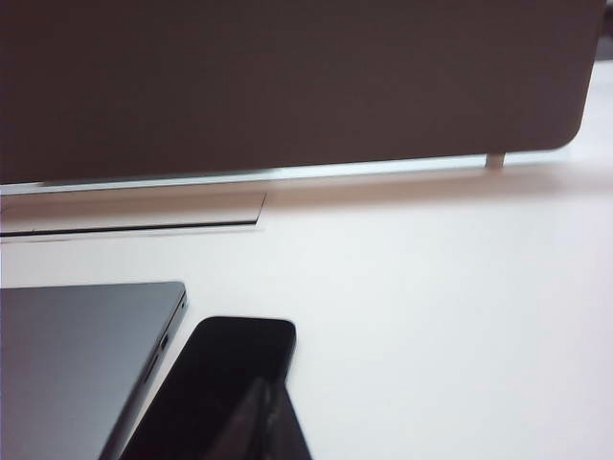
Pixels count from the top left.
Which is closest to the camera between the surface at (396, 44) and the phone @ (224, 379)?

The phone @ (224, 379)

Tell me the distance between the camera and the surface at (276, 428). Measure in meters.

About 0.083 metres

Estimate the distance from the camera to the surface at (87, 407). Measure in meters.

About 0.275 metres

